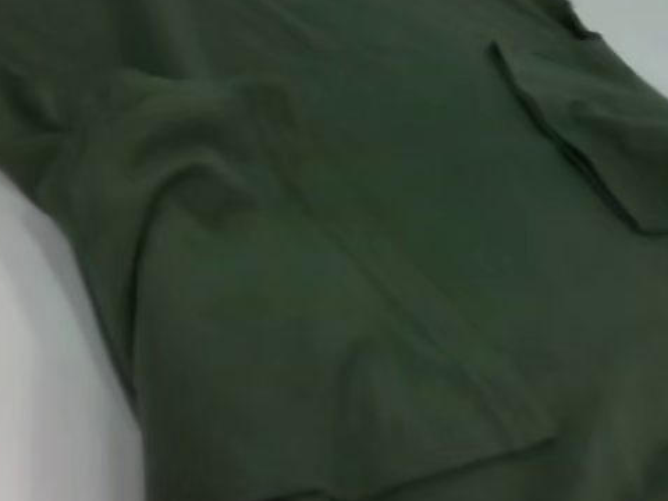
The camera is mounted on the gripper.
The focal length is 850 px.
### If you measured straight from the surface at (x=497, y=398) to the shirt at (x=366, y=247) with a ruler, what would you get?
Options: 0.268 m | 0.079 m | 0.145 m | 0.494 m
0.079 m

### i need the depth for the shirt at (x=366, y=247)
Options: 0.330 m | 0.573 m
0.330 m

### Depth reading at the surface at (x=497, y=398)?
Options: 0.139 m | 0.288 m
0.288 m

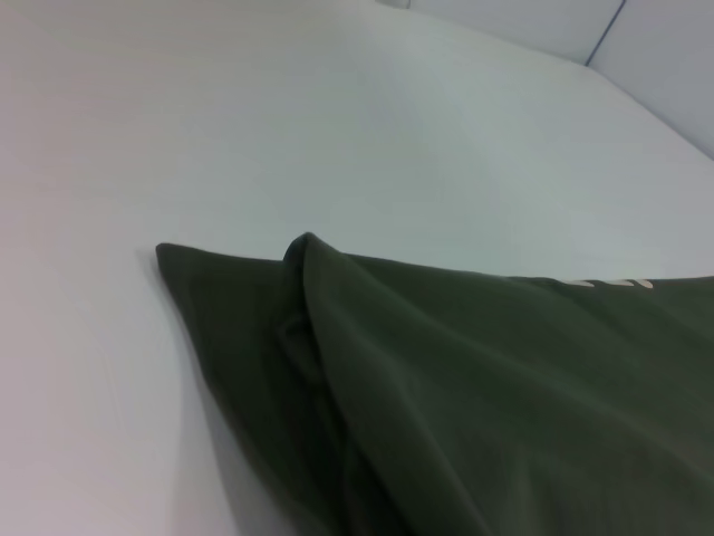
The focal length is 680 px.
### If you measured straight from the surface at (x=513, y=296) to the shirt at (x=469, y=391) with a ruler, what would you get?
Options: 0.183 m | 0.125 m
0.125 m

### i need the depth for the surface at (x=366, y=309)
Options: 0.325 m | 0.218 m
0.325 m

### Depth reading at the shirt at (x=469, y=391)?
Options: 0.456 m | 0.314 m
0.314 m

